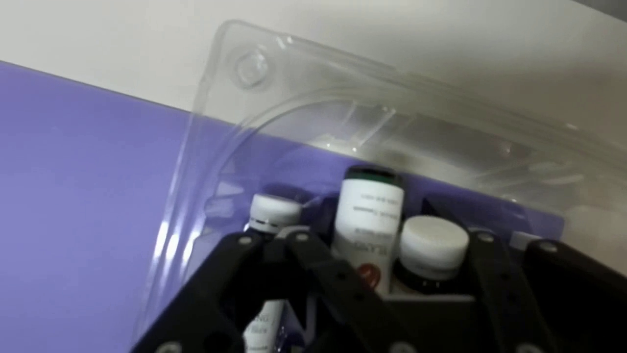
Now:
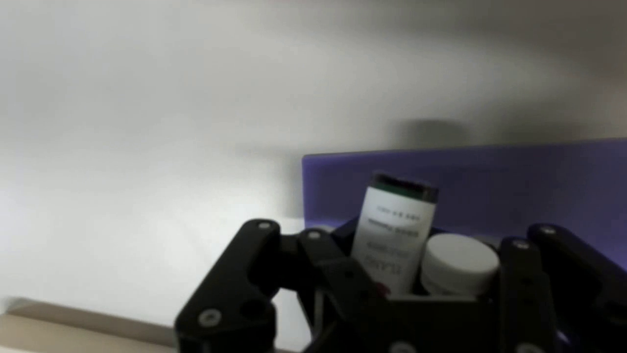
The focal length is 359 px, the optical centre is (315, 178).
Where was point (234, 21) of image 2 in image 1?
out of view
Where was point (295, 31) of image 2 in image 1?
out of view
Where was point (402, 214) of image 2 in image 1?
moved
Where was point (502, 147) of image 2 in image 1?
[110, 93]
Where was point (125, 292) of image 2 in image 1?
out of view
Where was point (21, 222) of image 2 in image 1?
out of view
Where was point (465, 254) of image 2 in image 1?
on the gripper
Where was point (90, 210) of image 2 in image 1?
out of view
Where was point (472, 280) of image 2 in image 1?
on the gripper
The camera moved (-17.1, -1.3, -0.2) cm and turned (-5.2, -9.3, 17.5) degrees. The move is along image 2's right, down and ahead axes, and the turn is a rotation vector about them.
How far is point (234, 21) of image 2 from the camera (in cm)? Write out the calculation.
Same point in image 1: out of view, so can't triangulate
Depth: about 18.1 cm
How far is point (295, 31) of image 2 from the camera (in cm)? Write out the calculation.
Same point in image 1: out of view, so can't triangulate
Depth: about 18.0 cm
